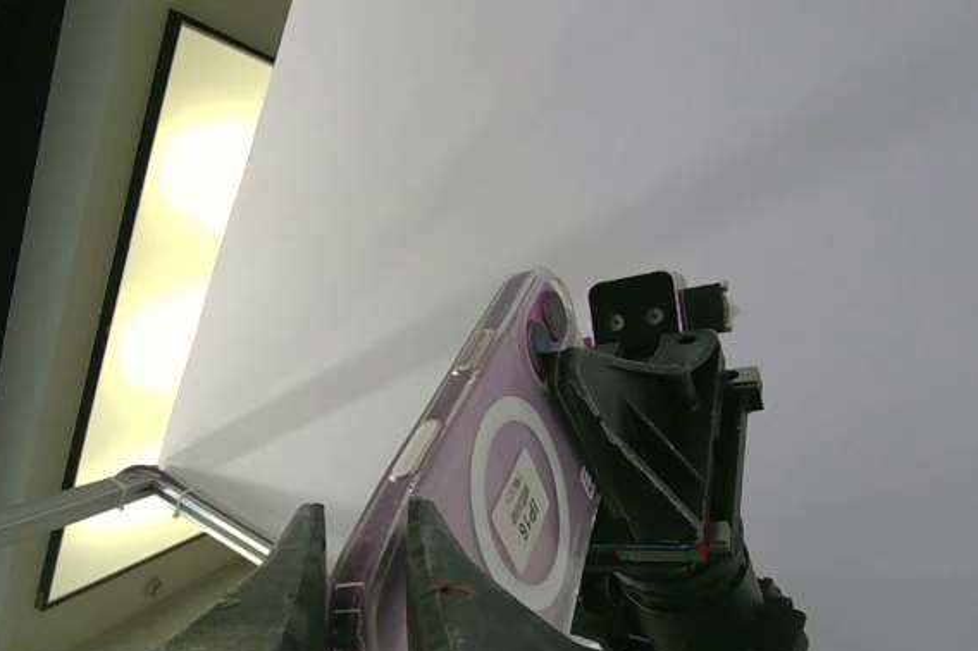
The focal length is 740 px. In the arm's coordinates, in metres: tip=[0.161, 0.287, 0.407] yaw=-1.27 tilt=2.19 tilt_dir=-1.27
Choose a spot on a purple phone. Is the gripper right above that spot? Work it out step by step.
Purple phone: at (488, 460)
Going straight down, the gripper lands at: (381, 513)
Error right in the image ≈ 0.042 m
Error up in the image ≈ 0.026 m
Image right, in the arm's axes = (cos(yaw), sin(yaw)) = (cos(-1.27), sin(-1.27)) = (0.296, -0.955)
Image up, in the arm's axes = (-sin(yaw), cos(yaw)) = (0.955, 0.296)
Move = error right × image right + error up × image up = 0.042 × (0.296, -0.955) + 0.026 × (0.955, 0.296) = (0.037, -0.032) m
New position = tip + move = (0.161, 0.287) + (0.037, -0.032) = (0.198, 0.255) m
Length of the move = √(0.037² + (-0.032)²) = 0.049 m
Lined up (within 0.02 m)? 0.049 ≥ 0.02, so no
